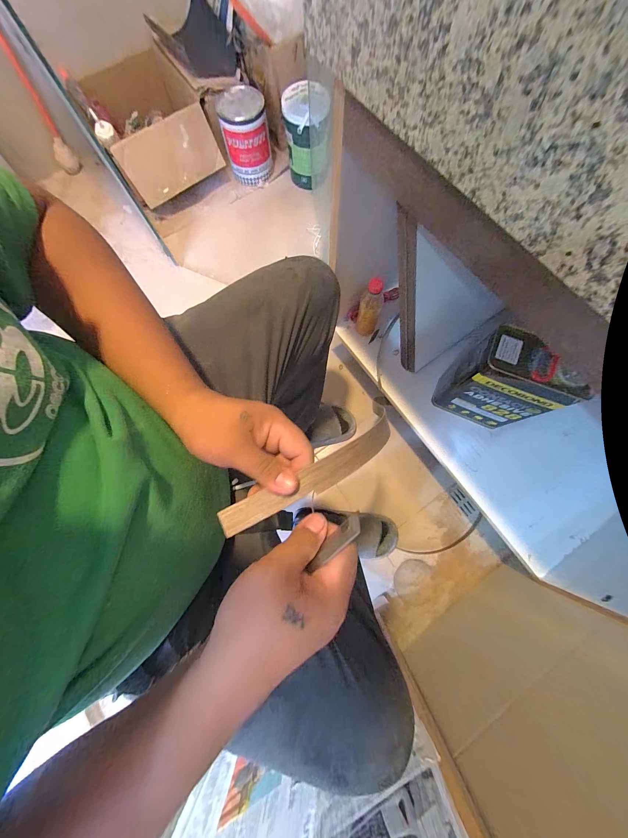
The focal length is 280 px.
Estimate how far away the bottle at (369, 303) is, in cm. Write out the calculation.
Endpoints: (378, 277), (361, 336)
Physical span ≈ 14.3 cm
Span in the image = √((378 - 361)² + (336 - 277)²) = 61 px
Depth = focal length · physical span / span in the image = 280 · 14.3 / 61 = 65.6 cm
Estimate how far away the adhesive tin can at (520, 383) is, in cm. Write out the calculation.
Endpoints: (431, 397), (591, 396)
Physical span ≈ 33.0 cm
Span in the image = √((591 - 431)² + (397 - 396)²) = 160 px
Depth = focal length · physical span / span in the image = 280 · 33.0 / 160 = 57.8 cm
